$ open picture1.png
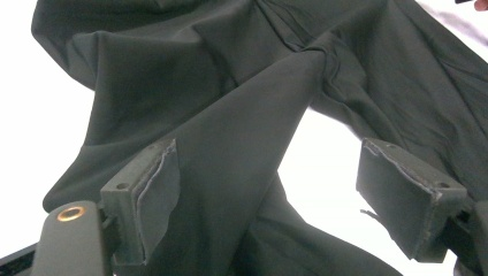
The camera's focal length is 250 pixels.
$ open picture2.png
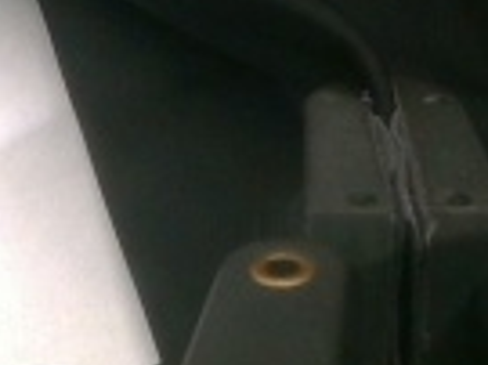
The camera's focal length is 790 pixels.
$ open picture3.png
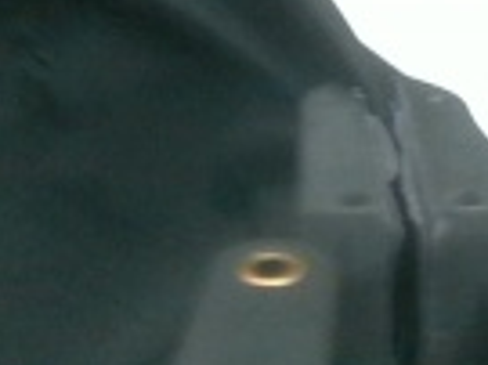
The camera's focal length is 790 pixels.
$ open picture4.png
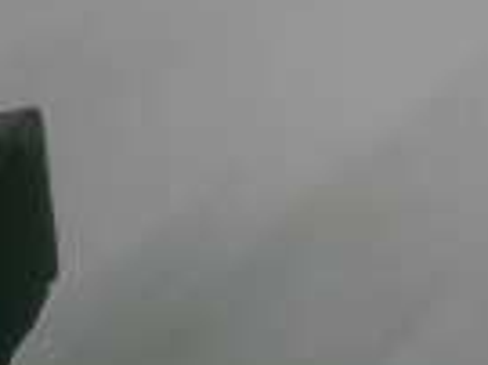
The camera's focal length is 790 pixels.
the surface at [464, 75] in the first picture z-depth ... 25.8 cm
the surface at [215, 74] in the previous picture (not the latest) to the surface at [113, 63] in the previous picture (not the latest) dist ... 3.8 cm
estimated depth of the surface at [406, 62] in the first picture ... 25.3 cm
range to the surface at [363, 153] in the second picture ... 9.0 cm
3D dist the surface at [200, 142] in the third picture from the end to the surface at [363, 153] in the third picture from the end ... 5.2 cm
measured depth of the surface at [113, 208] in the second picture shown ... 13.0 cm
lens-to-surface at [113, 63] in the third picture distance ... 28.8 cm
